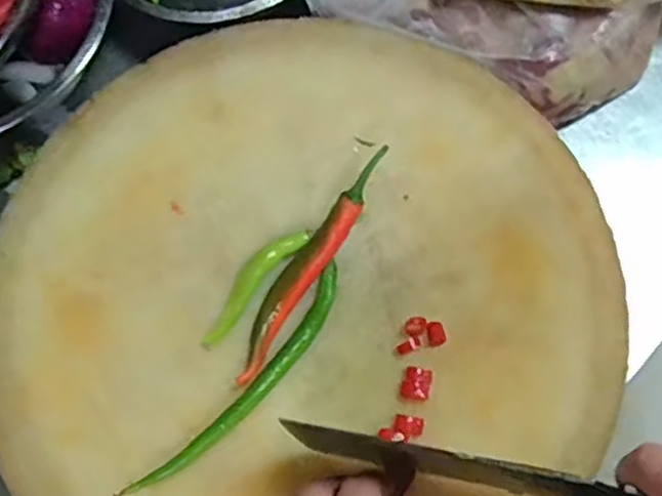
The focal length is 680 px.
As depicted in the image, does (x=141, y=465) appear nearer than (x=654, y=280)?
Yes

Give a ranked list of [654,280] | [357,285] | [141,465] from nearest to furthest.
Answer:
[141,465] → [357,285] → [654,280]

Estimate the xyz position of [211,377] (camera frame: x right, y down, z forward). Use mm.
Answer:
(-75, 81, 424)

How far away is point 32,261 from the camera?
1.466 feet

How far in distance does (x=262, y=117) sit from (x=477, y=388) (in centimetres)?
23.8

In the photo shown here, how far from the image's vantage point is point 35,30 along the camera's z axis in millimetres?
512

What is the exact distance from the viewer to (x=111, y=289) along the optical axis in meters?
0.44

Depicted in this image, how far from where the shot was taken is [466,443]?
410mm

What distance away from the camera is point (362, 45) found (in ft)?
1.61

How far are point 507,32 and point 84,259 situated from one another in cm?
34.6

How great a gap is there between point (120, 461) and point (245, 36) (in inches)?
11.92

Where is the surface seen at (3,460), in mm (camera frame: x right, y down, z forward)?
(-195, 126, 403)

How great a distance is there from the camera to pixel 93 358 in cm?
42.8

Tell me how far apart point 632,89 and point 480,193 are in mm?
195

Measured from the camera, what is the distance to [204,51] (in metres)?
0.49

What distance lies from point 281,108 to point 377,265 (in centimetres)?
13.4

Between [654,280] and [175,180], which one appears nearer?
[175,180]

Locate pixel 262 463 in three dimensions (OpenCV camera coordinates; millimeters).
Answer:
(-41, 129, 405)

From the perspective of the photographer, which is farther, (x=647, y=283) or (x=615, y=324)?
(x=647, y=283)

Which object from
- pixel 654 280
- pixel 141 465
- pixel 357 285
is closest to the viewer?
pixel 141 465

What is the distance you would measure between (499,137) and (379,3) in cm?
15.8

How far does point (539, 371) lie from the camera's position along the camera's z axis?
423mm

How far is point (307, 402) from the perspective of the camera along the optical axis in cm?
42.1
